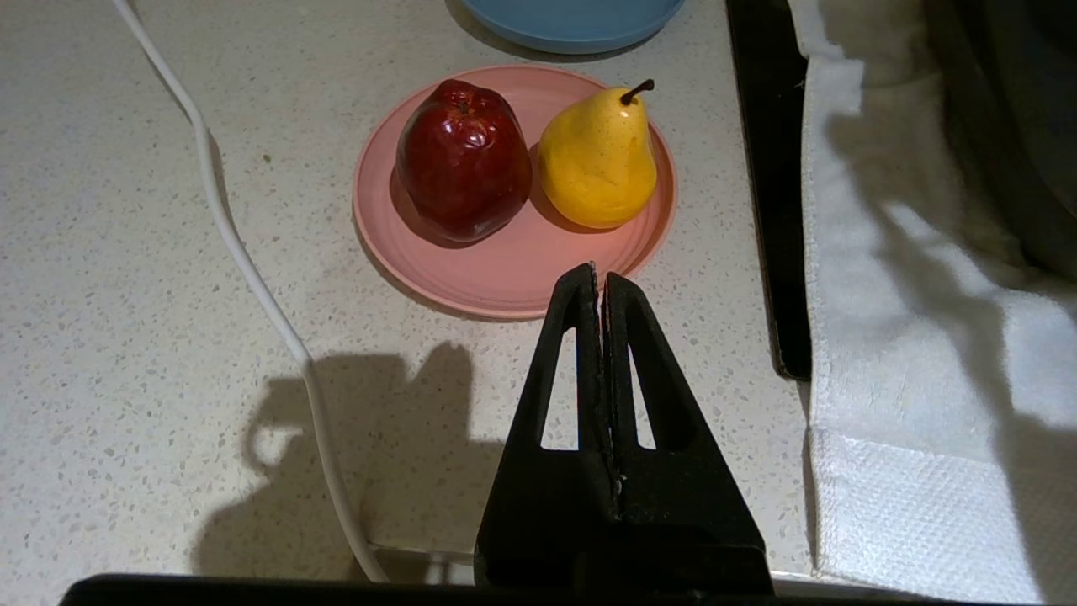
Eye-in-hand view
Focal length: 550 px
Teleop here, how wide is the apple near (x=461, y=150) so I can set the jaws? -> 6.7 cm
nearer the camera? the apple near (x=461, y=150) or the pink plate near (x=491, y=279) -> The apple
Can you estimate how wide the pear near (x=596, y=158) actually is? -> 6.3 cm
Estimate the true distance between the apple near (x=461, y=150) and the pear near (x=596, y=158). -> 7.1 cm
